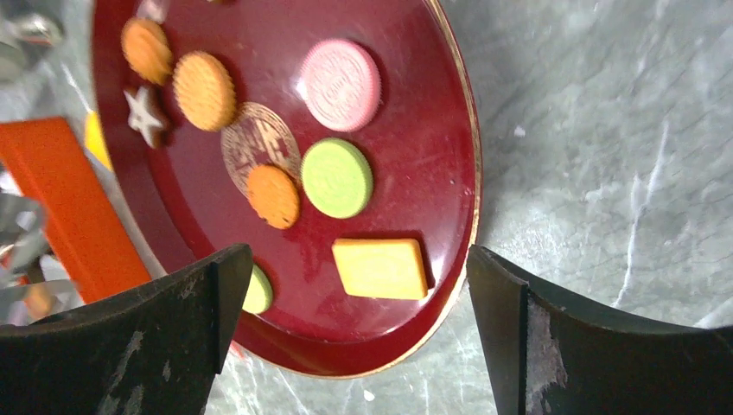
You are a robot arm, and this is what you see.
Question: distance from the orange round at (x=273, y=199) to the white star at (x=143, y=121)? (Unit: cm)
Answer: 13.1 cm

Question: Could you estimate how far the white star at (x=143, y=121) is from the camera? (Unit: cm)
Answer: 28.1 cm

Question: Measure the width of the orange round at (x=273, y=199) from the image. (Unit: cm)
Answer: 4.5 cm

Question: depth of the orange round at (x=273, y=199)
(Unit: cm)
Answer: 24.1 cm

